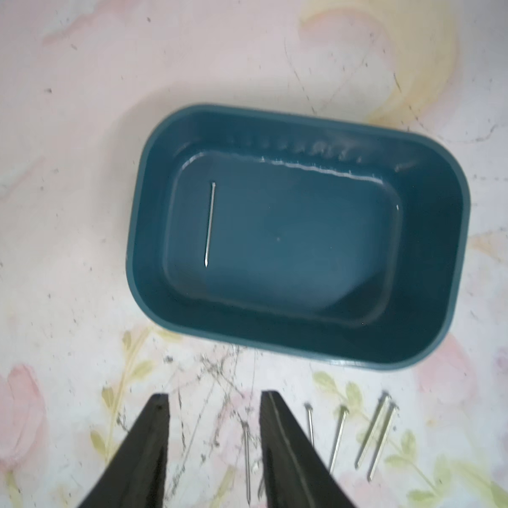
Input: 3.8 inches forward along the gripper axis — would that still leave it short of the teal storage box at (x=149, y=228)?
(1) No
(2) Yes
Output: (2)
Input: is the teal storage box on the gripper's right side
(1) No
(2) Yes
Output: (1)
